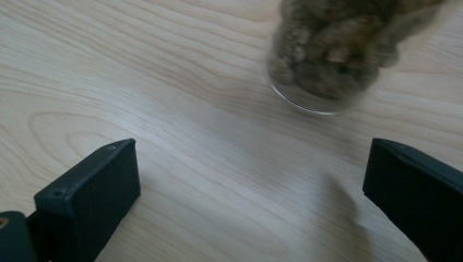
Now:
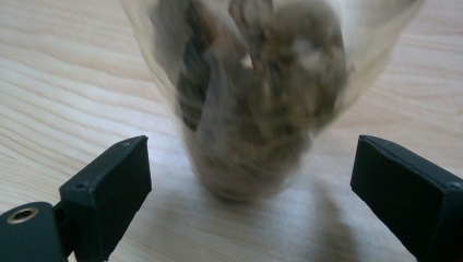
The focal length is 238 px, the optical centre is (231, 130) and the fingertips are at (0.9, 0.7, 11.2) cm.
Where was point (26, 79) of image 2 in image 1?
out of view
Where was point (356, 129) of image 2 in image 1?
[414, 75]
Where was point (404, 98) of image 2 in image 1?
[456, 57]
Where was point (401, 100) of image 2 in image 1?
[453, 58]
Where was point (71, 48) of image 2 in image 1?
out of view
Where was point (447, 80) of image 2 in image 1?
out of view
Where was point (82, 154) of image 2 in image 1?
[163, 61]
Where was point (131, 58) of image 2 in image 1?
out of view
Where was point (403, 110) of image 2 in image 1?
[455, 66]
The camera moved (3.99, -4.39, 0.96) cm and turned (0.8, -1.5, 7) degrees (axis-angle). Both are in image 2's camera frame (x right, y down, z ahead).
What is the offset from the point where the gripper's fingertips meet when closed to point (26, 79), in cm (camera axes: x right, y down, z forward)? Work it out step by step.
Match in image 1: out of view, so can't triangulate
Depth by eye ~ 15.0 cm
Right of the camera = (x - centre x) * depth / focal length = (26 - 231) * 15.0 / 238 = -12.9 cm
Down from the camera = (y - centre y) * depth / focal length = (79 - 130) * 15.0 / 238 = -3.2 cm
Offset = (right, down, depth) - fingertips = (-12.9, -3.2, 15.0) - (0.9, 0.7, 11.2) = (-13.8, -3.9, 3.8) cm
Is that point where the fingertips would close? no
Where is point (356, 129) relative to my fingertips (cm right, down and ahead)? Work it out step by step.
Match in image 1: (414, 75)
Lens distortion: small
With the camera's turn undone = (414, 75) rotated by (-0.8, 1.5, -7) degrees = (415, 55)
Parallax in y = 55 - 129 = -74 px
Pixels from centre = 55 - 130 = -75 px
Depth = (focal length * move down - pixels from centre * move ahead) / parallax = (238 * (-4.39) - (-75) * 0.96) / (-74) = (-1044.82 - (-72)) / (-74) = -972.82 / (-74) = 13.1 cm
Right of the camera = (x - centre x) * depth / focal length = (356 - 231) * 13.1 / 238 = 6.9 cm
Down from the camera = (y - centre y) * depth / focal length = (129 - 130) * 13.1 / 238 = -0.1 cm
Offset = (right, down, depth) - fingertips = (6.9, -0.1, 13.1) - (0.9, 0.7, 11.2) = (6.0, -0.8, 1.9) cm
Is that point where the fingertips would close? no
